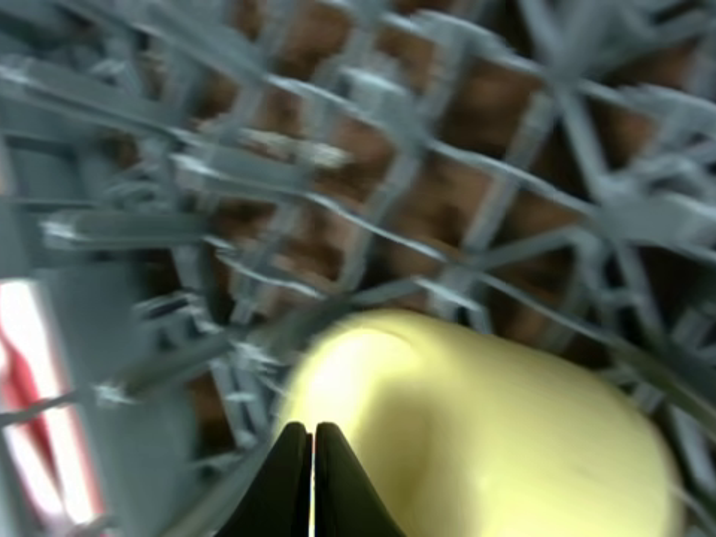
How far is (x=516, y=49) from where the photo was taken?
183mm

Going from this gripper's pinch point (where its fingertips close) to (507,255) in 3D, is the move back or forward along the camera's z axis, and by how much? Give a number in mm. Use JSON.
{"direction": "forward", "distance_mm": 91}

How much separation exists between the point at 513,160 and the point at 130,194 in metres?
0.17

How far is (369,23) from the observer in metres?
0.19

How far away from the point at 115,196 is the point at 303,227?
99mm

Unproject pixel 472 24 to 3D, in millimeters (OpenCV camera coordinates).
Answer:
(42, -90, 183)

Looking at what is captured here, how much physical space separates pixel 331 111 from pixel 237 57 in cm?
4.3

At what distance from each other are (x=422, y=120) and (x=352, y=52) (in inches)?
1.67

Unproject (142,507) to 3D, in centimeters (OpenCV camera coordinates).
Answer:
(-9.0, 10.1, 19.4)

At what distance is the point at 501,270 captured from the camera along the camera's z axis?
0.19 m

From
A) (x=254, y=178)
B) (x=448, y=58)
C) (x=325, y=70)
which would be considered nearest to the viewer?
(x=254, y=178)

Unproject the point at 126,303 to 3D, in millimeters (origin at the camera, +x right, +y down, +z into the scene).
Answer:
(-111, 17, 222)

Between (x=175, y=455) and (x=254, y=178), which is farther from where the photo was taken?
(x=175, y=455)

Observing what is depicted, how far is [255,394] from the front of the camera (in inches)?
8.71

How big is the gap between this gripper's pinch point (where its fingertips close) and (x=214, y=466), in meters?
0.16

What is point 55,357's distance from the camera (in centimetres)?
18.0

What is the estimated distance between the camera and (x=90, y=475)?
180 mm

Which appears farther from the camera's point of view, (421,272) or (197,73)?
(197,73)

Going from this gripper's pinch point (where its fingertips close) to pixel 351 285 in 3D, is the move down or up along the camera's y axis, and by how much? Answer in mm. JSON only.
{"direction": "up", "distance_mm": 27}

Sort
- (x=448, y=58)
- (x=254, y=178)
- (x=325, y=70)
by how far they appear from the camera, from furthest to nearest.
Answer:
1. (x=325, y=70)
2. (x=448, y=58)
3. (x=254, y=178)

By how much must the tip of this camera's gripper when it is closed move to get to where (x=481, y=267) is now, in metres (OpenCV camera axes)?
(0.056, -0.035, 0.094)

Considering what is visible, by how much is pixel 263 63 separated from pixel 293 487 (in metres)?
0.19

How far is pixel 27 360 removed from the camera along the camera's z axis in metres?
0.26

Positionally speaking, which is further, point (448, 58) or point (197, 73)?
point (197, 73)

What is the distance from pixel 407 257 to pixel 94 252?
0.469 feet

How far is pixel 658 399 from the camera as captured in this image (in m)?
0.18

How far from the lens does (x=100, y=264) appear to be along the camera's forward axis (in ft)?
0.70
